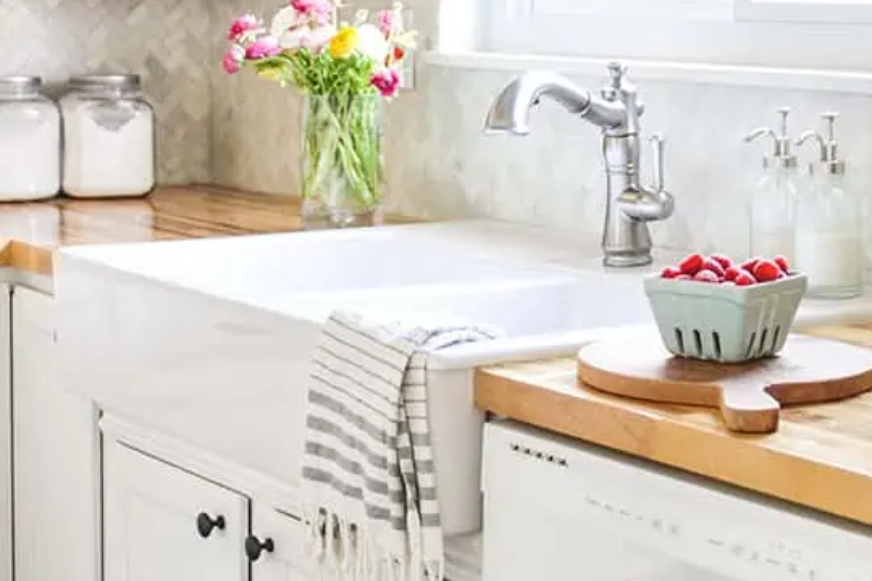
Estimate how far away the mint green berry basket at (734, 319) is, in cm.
202.9
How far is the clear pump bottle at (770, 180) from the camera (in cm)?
253.9
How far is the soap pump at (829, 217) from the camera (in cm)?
247.9
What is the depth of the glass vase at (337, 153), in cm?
321.5
